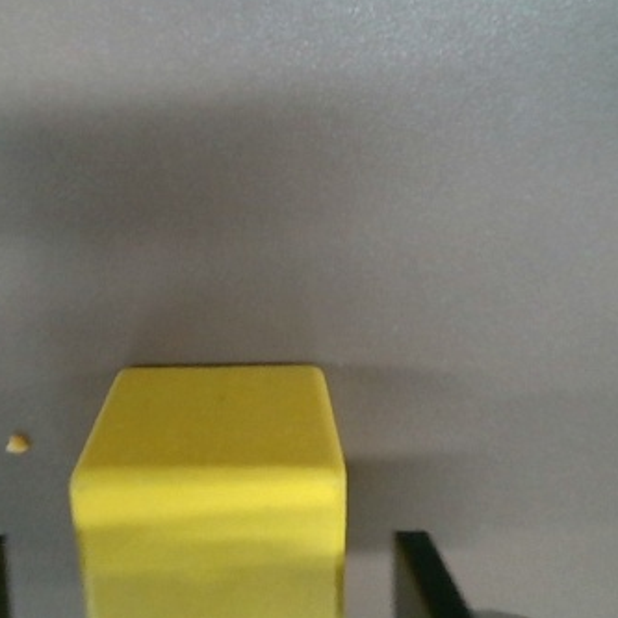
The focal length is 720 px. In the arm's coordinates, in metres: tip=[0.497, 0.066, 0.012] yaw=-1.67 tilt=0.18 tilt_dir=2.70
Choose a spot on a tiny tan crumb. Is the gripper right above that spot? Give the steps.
Tiny tan crumb: pixel (19, 440)
Where the gripper would land: (200, 552)
Gap right in the image ≈ -0.049 m
Gap up in the image ≈ 0.015 m
Image right, in the arm's axes = (cos(yaw), sin(yaw)) = (cos(-1.67), sin(-1.67)) = (-0.099, -0.995)
Image up, in the arm's axes = (-sin(yaw), cos(yaw)) = (0.995, -0.099)
Move = gap right * image right + gap up * image up = -0.049 * (-0.099, -0.995) + 0.015 * (0.995, -0.099) = (0.020, 0.047) m
Goal = tip + move = (0.497, 0.066) + (0.020, 0.047) = (0.517, 0.113) m
Distance to move = sqrt(0.020^2 + 0.047^2) = 0.051 m
Lined up (within 0.02 m)? 0.051 >= 0.02, so no
